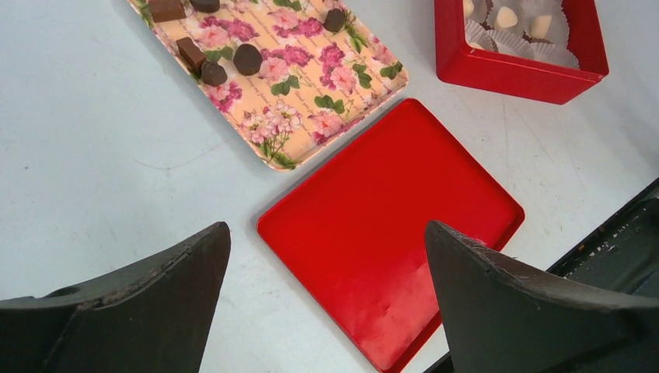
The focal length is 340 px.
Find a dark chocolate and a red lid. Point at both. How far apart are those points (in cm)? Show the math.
Dark chocolate: at (248, 58), depth ≈ 36.5 cm
Red lid: at (403, 180), depth ≈ 38.2 cm
Offset in the image plane ≈ 21.9 cm
Depth offset = 38.2 - 36.5 = 1.7 cm
Straight-line distance = √(offset in the image plane² + depth offset²) = √(21.9² + 1.7²) = 22.0 cm
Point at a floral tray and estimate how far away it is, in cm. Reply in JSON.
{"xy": [330, 75], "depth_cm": 40.3}
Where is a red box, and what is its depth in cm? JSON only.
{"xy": [472, 67], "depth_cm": 40.5}
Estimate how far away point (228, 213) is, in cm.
33.7
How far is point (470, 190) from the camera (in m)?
0.395
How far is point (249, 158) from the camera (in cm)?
35.8
